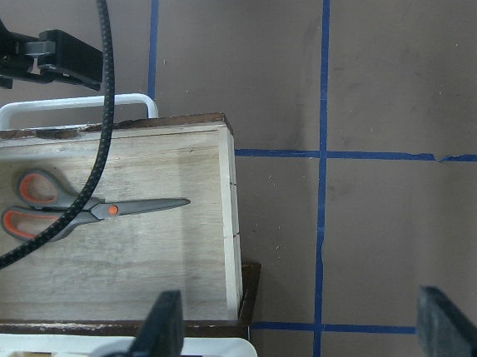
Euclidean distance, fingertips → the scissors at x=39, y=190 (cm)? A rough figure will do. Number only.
38
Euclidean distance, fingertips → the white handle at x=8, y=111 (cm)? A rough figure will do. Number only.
38
